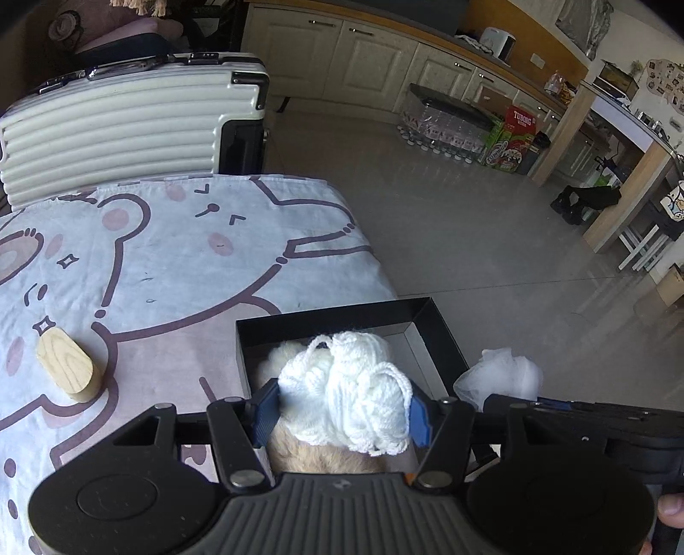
Prompt: The point at (275, 491) — depth in millimeters?
Response: The depth is 57 millimeters.

Prompt: Given the point at (159, 172) and the point at (216, 354), return the one closer to the camera.
Response: That would be the point at (216, 354).

Prompt: distance from camera to the point at (199, 425) in millimeters?
Response: Roughly 88 millimeters.

Prompt: Tell me how far into the scene the point at (310, 196) sits, measured from the camera. Give it in millimeters.
Response: It's 469 millimeters away.

Prompt: What depth does the camera see the point at (221, 176) at in millimeters?
Response: Its depth is about 439 millimeters.

Prompt: Along the viewing direction, how far away is the point at (212, 113) in millimeters?
Response: Around 355 millimeters.

Prompt: What's the 3D distance the point at (221, 176) to the point at (216, 354) in millimeters?
Response: It's about 302 millimeters.

